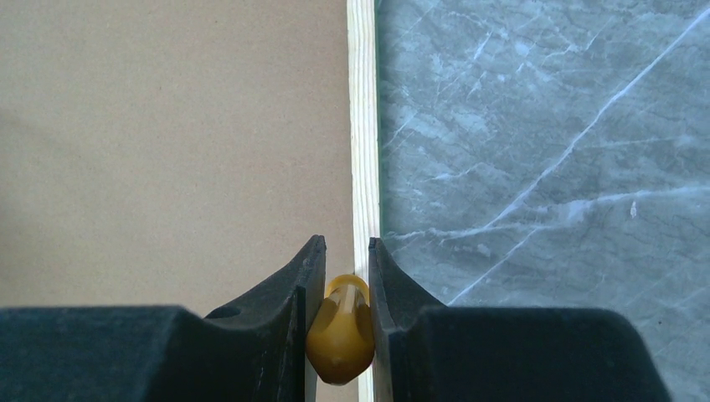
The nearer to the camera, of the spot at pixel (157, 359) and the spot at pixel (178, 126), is the spot at pixel (157, 359).
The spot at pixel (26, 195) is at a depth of 24.5 centimetres.
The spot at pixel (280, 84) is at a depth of 21.4 centimetres.
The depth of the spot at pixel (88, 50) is 22.9 centimetres.
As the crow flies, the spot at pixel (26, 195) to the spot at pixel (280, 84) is 19.5 centimetres.
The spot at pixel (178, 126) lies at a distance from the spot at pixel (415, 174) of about 15.0 centimetres.
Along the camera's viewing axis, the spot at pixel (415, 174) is 21.7 centimetres out.
